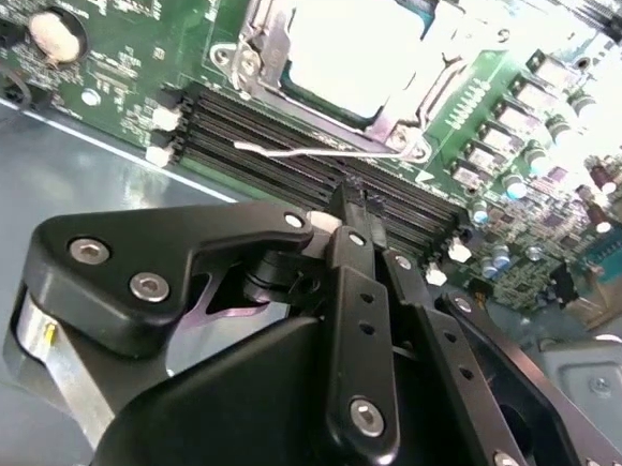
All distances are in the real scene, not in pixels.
how far between the spot at pixel (557,429) and the spot at pixel (193,162)
No need to be exact. Reply in plain English.

It's about 18 centimeters.

How far does the camera sit from the spot at pixel (193,162)? No need to be exact. Reply in plain English.

Approximately 21 centimeters.

What depth would a depth sensor at the camera report for the spot at pixel (256,107)? No need to be exact. Reply in plain English.

Roughly 19 centimeters from the viewpoint.

At what distance from the camera does the spot at pixel (12,41) appear? No need to be exact. Reply in plain English.

It's roughly 18 centimeters from the lens.

Order the spot at pixel (557,429) and the spot at pixel (265,109) by distance to the camera: which is closest? Reply in plain English.

I'd say the spot at pixel (557,429).

From the camera, how far is the spot at pixel (159,220)? No need to be exact. Reply in plain English.

Around 9 centimeters.

